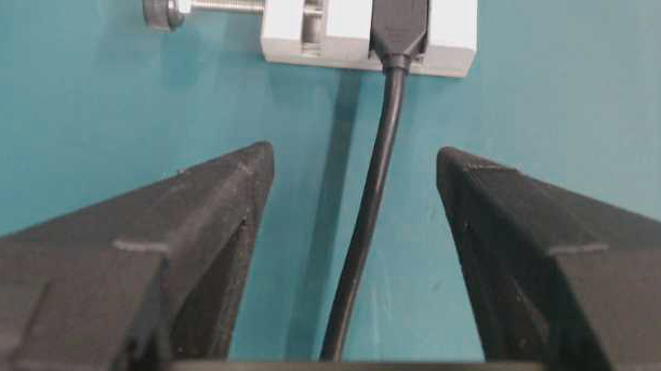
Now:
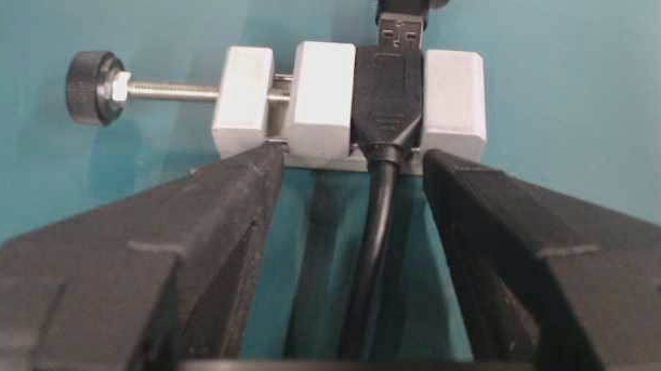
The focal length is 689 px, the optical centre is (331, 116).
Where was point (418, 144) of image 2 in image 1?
[422, 52]
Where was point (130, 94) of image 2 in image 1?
[193, 7]
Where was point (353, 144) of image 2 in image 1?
[371, 51]
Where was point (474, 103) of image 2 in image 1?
[469, 20]
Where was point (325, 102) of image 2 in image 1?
[349, 18]
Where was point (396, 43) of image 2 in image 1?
out of view
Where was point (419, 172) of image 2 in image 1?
[423, 73]
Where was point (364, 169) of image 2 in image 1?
[380, 69]
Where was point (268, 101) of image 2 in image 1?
[304, 14]
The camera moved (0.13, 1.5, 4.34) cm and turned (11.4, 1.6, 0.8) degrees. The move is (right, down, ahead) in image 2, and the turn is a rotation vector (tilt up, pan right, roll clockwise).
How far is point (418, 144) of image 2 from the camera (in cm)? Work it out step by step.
In image 1: (422, 52)
Lens distortion: small
Without the rotation = (422, 52) rotated by (-11.4, -1.6, -0.8) degrees = (403, 188)
Parallax in y = 188 - 144 = 44 px
Pixels from centre = 188 - 116 = 72 px
Depth = (focal length * move down - pixels from centre * move ahead) / parallax = (689 * 1.5 - 72 * 4.34) / 44 = (1033.5 - 312.48) / 44 = 721.02 / 44 = 16.4 cm
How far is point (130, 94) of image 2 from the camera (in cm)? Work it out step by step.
In image 1: (193, 7)
Lens distortion: small
Without the rotation = (193, 7) rotated by (-11.4, -1.6, -0.8) degrees = (174, 147)
Parallax in y = 147 - 94 = 53 px
Pixels from centre = 147 - 116 = 31 px
Depth = (focal length * move down - pixels from centre * move ahead) / parallax = (689 * 1.5 - 31 * 4.34) / 53 = (1033.5 - 134.54) / 53 = 898.96 / 53 = 17.0 cm
